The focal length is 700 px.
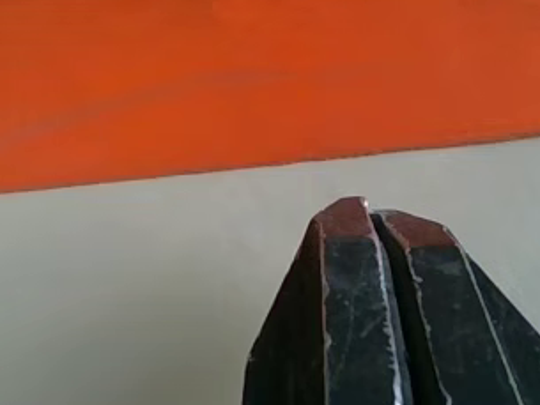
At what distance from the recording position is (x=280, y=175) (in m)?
0.133

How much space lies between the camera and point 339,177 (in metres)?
0.131

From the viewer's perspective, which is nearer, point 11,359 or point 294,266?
point 294,266

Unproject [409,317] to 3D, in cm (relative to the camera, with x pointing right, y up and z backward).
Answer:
(1.4, -1.1, -6.8)

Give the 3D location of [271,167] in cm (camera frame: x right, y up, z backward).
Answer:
(0.1, 0.7, -13.4)

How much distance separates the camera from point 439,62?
14.2 centimetres

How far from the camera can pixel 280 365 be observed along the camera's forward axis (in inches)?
2.64

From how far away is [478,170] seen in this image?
0.130m

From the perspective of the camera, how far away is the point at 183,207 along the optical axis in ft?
0.433

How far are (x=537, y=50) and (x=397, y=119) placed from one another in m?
0.036

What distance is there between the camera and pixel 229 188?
5.22 inches

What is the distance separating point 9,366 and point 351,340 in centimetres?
7.3

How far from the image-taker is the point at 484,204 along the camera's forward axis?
126mm

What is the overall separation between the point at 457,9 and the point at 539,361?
10.2 centimetres

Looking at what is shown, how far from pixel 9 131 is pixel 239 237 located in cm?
5.4

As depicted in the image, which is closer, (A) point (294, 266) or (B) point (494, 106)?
(A) point (294, 266)

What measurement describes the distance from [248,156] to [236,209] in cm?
1.1

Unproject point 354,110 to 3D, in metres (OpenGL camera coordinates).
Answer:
(0.017, 0.019, -0.138)

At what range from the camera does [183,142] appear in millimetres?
138
